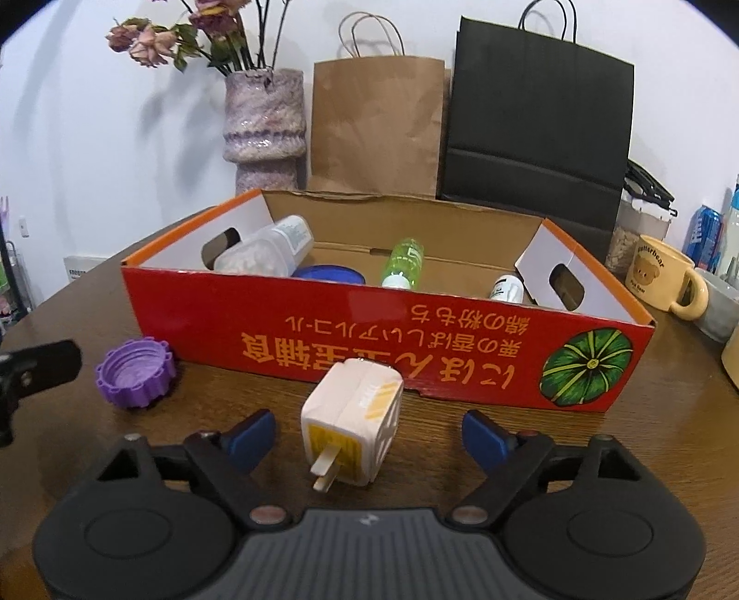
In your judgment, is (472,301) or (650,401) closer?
(472,301)

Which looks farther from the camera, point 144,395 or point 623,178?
point 623,178

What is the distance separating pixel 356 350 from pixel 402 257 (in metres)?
0.141

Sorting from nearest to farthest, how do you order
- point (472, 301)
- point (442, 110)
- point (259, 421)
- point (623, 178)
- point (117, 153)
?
point (259, 421)
point (472, 301)
point (623, 178)
point (442, 110)
point (117, 153)

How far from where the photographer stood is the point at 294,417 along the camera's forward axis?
0.596ft

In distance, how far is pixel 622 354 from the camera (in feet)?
0.525

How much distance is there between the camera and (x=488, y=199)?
16.34 inches

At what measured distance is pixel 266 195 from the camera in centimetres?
36.3

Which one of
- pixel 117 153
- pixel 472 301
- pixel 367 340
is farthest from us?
pixel 117 153

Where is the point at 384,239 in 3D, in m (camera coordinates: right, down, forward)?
(0.015, -0.107, 0.378)

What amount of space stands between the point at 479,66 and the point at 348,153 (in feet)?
0.772

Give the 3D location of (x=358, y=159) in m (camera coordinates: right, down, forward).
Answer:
(-0.019, -0.260, 0.466)

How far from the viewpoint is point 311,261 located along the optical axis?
36.2 centimetres

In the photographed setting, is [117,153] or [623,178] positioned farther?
[117,153]

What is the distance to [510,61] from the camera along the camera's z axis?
0.310 m

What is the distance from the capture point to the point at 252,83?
0.371 m

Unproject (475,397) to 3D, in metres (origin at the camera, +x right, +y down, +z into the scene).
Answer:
(0.061, 0.037, 0.192)

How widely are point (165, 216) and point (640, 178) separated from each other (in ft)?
3.030

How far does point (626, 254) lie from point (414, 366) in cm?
44.5

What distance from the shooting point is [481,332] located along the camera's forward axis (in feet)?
0.542

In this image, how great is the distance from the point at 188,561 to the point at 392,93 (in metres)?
0.533

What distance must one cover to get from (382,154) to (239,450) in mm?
462

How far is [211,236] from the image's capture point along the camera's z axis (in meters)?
0.267
